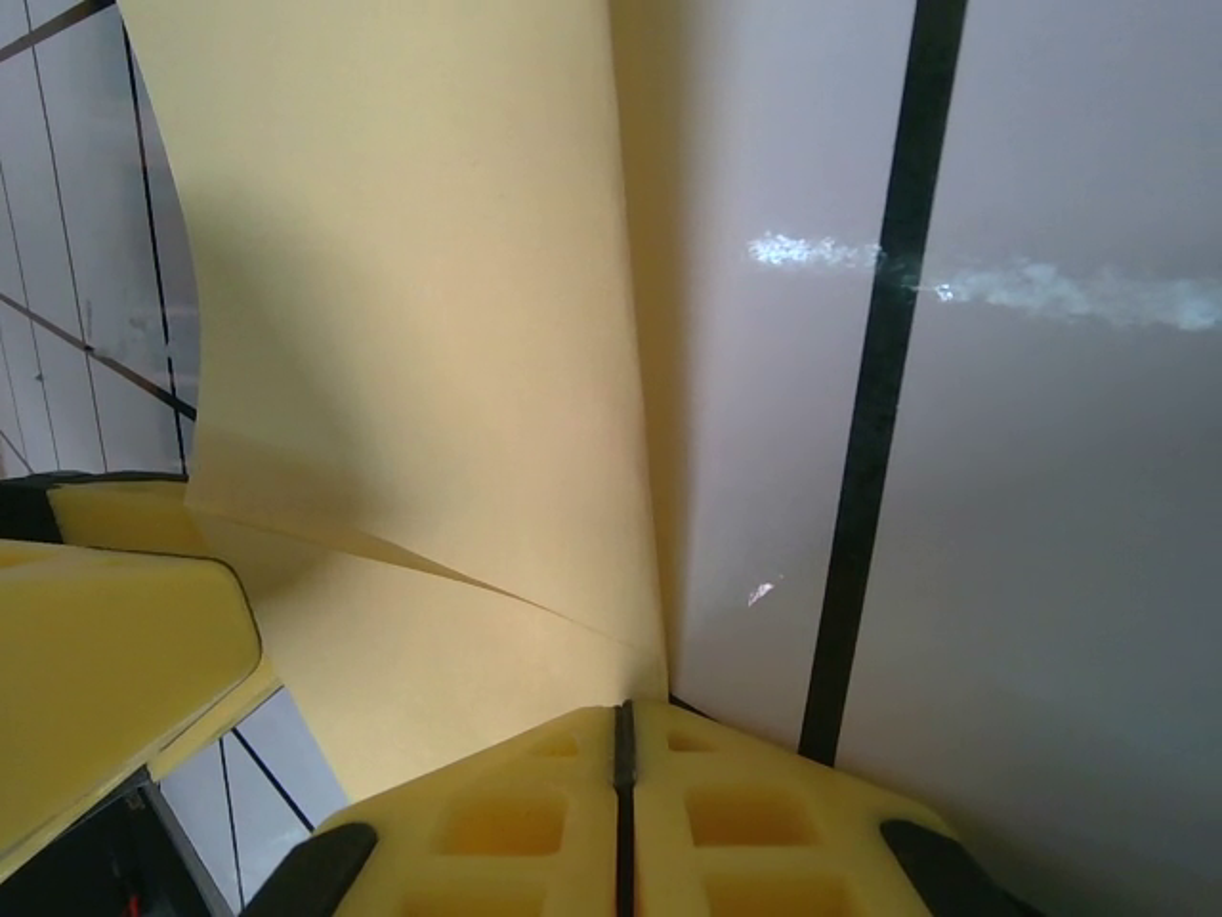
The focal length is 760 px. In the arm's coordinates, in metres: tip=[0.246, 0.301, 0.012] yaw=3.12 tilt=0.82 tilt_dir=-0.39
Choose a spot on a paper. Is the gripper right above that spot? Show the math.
Paper: at (382, 287)
Where the gripper would land: (643, 735)
Offset right in the picture ≈ -0.040 m
Offset up in the picture ≈ 0.056 m
Picture right, in the arm's axes = (cos(yaw), sin(yaw)) = (cos(3.12), sin(3.12)) = (-1.000, 0.022)
Picture up, in the arm's axes = (-sin(yaw), cos(yaw)) = (-0.022, -1.000)
Move = offset right * picture right + offset up * picture up = -0.040 * (-1.000, 0.022) + 0.056 * (-0.022, -1.000) = (0.039, -0.057) m
New position = tip + move = (0.246, 0.301) + (0.039, -0.057) = (0.285, 0.244) m
Length of the move = sqrt(0.039^2 + (-0.057)^2) = 0.069 m
Lined up (within 0.02 m)? 0.069 >= 0.02, so no
